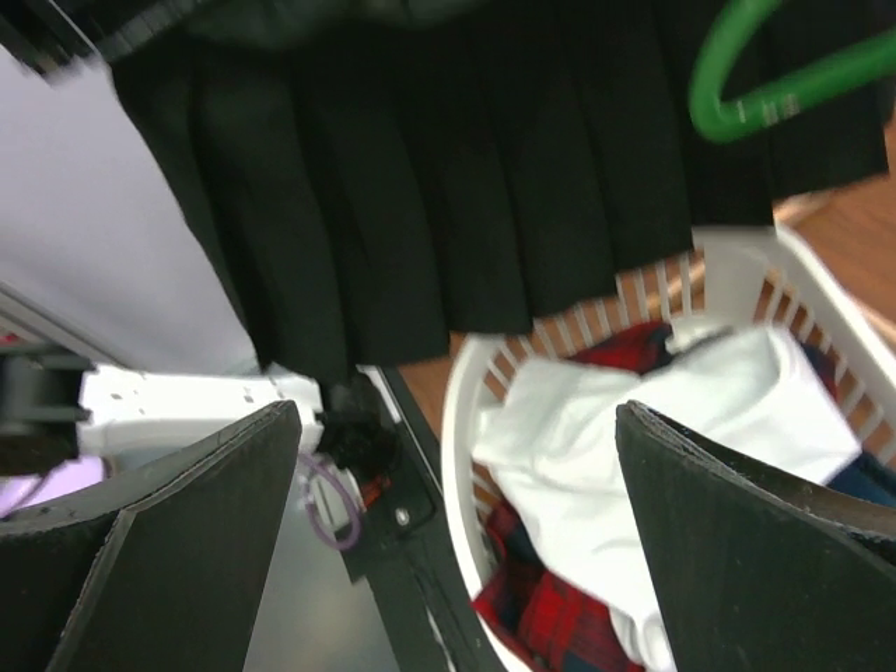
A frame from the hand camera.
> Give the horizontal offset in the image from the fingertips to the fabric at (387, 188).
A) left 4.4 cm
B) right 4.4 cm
A)
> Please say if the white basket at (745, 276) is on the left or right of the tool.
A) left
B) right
B)
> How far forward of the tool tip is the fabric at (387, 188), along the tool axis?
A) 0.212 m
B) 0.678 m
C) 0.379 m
A)
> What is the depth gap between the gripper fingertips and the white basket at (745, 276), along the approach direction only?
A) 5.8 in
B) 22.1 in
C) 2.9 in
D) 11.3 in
D)
